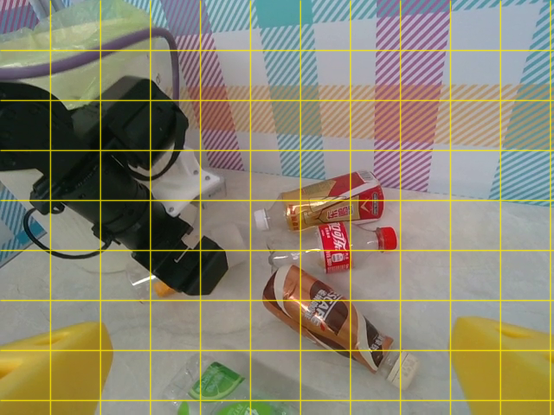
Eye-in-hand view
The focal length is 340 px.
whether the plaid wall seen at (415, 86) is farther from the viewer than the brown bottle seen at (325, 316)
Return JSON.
{"answer": true}
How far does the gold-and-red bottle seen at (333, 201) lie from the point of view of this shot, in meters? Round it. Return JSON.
{"answer_m": 0.47}
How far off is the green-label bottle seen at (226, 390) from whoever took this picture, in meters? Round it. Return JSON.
{"answer_m": 0.29}
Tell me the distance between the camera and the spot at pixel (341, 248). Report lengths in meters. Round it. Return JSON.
{"answer_m": 0.40}
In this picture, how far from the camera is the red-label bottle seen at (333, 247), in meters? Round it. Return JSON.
{"answer_m": 0.40}
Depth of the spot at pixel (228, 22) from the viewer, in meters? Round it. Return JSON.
{"answer_m": 0.53}
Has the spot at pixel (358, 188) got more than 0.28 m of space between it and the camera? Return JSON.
{"answer": true}
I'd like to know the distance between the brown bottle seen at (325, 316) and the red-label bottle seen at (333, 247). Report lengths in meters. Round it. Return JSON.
{"answer_m": 0.09}
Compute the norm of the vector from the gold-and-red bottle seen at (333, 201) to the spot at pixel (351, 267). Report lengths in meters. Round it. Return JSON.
{"answer_m": 0.09}
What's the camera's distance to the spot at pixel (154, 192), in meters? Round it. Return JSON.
{"answer_m": 0.36}
